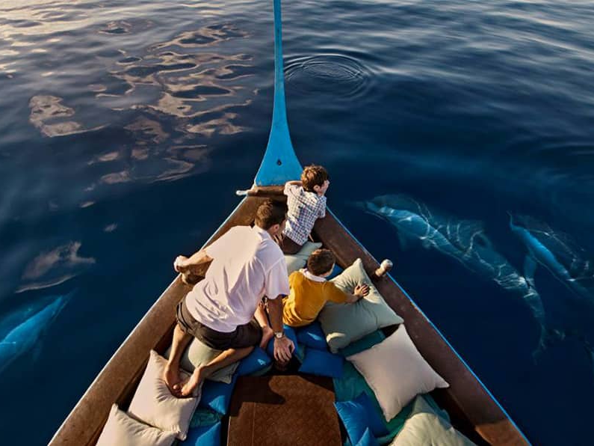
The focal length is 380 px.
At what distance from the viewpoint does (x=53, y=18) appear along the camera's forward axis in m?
23.3

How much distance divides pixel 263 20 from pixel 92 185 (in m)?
17.3

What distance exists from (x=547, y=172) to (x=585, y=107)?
17.3 ft

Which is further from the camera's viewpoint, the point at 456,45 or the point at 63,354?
the point at 456,45

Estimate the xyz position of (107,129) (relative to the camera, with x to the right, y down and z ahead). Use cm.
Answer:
(-656, -320, 1238)

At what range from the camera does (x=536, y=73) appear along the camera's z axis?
17.3m

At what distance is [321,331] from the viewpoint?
5.67 m

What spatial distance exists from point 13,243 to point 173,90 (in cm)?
880

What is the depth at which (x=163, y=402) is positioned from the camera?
14.5ft

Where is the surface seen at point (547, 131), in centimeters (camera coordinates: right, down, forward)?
(844, -312, 1358)

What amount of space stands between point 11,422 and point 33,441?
0.57 meters

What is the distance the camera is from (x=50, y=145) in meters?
11.6

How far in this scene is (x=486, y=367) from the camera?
279 inches

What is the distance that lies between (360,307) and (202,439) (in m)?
2.81

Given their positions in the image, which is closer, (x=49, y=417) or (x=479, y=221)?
(x=49, y=417)

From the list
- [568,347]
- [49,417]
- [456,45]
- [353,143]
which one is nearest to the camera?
[49,417]

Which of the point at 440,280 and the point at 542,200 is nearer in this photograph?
the point at 440,280

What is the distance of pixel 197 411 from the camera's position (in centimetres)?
468

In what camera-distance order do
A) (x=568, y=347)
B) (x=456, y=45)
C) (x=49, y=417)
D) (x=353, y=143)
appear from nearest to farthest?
1. (x=49, y=417)
2. (x=568, y=347)
3. (x=353, y=143)
4. (x=456, y=45)

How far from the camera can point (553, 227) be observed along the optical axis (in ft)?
32.9

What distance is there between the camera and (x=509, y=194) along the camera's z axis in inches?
432

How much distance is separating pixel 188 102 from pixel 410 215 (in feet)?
30.5

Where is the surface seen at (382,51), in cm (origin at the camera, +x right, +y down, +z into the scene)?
(403, -830, 1860)
